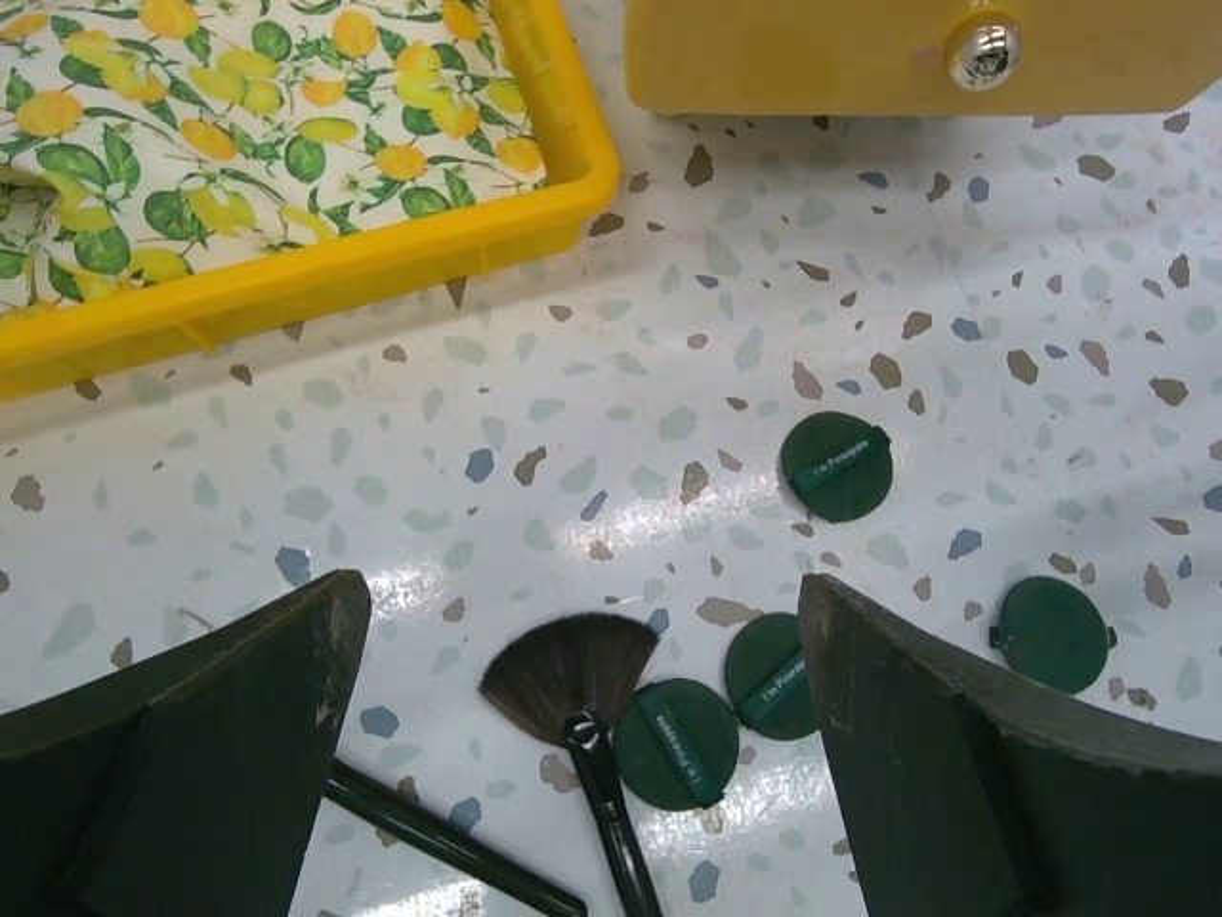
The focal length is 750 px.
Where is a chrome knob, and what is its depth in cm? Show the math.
Position in the image: (982, 62)
Opposite edges: (949, 57), (1018, 57)
Size in pixels = 1018 − 949 = 69 px
Physical size ≈ 2.1 cm
Depth = focal length × physical size / size in pixels = 750 × 2.1 / 69 = 22.8 cm
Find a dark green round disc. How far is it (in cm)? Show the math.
Position in the image: (707, 744)
Opposite edges: (649, 800), (706, 686)
Size in pixels = √((706 − 649)² + (800 − 686)²) = 127 px
Physical size ≈ 5.1 cm
Depth = focal length × physical size / size in pixels = 750 × 5.1 / 127 = 30.1 cm
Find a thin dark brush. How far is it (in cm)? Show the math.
Position in the image: (575, 663)
Opposite edges: (520, 725), (628, 617)
Size in pixels = √((628 − 520)² + (725 − 617)²) = 153 px
Physical size ≈ 6.2 cm
Depth = focal length × physical size / size in pixels = 750 × 6.2 / 153 = 30.4 cm
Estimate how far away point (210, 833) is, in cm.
9.0
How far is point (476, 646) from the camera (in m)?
0.313
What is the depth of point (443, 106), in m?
0.342
